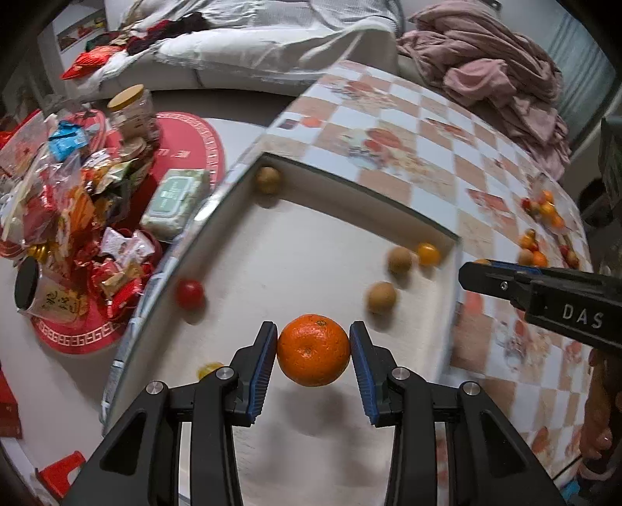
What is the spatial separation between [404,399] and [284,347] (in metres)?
0.062

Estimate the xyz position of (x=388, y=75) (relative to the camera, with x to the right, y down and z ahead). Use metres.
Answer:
(0.172, -0.433, 0.398)

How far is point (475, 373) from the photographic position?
180mm

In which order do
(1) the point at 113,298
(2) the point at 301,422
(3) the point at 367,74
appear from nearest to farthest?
(2) the point at 301,422 < (1) the point at 113,298 < (3) the point at 367,74

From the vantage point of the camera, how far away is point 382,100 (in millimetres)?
344

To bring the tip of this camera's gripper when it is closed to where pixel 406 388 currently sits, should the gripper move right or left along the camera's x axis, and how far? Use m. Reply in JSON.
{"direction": "right", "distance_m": 0.030}

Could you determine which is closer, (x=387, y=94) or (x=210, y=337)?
(x=210, y=337)

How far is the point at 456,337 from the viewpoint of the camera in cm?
19.3

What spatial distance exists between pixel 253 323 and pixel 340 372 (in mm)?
89

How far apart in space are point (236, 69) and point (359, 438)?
133.2cm

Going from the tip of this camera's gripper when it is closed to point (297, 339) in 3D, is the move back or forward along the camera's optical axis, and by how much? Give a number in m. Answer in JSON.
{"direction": "back", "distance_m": 0.023}

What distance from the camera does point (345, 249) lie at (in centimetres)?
21.1

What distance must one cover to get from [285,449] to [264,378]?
0.342 ft

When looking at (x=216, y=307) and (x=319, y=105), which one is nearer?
(x=216, y=307)

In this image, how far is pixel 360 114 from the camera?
310 mm

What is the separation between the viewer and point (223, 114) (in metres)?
1.075

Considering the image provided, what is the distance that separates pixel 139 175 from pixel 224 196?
0.329 meters

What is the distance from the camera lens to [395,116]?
32.4 cm

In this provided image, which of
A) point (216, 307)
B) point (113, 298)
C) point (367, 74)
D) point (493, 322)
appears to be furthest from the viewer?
point (367, 74)

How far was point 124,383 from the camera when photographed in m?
0.118

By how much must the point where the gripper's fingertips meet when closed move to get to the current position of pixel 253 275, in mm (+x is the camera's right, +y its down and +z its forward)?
(-48, -27, 60)

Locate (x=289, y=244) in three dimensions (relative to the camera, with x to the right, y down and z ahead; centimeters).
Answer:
(-2.0, -1.8, 20.6)

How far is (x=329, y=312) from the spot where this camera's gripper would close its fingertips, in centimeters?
5.6

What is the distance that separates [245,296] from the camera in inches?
7.18

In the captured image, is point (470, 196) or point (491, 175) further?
point (491, 175)

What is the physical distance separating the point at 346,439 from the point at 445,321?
12.1 centimetres

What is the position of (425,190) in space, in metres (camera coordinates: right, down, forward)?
(0.136, -0.091, 0.260)
